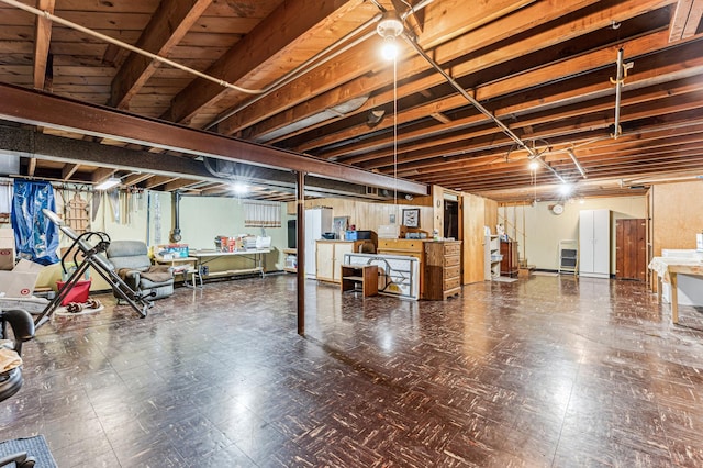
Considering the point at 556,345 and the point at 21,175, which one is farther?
the point at 21,175

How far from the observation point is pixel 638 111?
281cm

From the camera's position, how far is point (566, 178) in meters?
6.32

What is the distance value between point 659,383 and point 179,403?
3.74 meters

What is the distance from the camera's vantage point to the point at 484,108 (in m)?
2.83

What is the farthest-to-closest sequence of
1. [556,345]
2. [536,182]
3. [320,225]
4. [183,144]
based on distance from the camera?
[320,225] → [536,182] → [556,345] → [183,144]

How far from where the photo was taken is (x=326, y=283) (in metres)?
7.86

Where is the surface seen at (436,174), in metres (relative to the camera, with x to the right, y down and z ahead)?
(1.54, -1.08, 5.71)

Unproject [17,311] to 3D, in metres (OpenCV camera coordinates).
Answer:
(-1.92, 0.45, 1.82)

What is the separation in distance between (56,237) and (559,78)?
7974mm

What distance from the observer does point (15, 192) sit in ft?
18.3

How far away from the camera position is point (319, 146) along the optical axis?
3986 millimetres

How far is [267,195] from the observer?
320 inches

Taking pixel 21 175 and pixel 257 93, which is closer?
pixel 257 93

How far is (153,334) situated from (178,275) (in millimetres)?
4063

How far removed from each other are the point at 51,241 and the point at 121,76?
5.41 m

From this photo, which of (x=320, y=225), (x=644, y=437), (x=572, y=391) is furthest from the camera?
(x=320, y=225)

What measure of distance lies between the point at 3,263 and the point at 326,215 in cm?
613

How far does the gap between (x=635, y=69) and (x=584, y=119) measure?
1.02 metres

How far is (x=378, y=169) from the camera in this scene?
5457mm

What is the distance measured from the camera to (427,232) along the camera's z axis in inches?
266

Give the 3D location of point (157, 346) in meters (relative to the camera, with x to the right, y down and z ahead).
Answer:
(-2.12, 1.23, 3.45)
